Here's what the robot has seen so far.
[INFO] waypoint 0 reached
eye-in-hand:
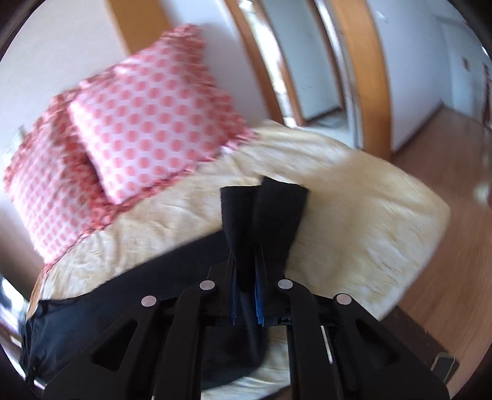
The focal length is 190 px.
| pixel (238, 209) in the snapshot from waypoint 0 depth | 14.8 cm |
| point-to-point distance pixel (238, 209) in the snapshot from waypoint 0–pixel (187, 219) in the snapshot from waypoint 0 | 18.0 cm |
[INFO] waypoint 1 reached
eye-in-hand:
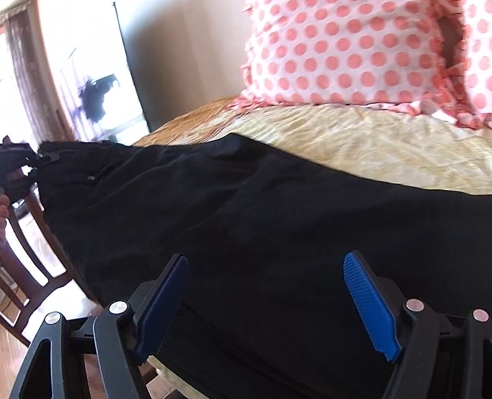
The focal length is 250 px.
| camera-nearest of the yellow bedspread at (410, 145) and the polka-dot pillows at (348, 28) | the yellow bedspread |
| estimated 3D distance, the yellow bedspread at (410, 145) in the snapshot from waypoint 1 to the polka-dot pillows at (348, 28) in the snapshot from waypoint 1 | 26.2 cm |
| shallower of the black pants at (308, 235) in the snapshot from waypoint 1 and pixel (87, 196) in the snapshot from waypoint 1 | the black pants at (308, 235) in the snapshot from waypoint 1 |
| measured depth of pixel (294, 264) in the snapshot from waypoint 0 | 18.1 cm |
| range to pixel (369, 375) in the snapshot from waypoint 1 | 9.3 cm |
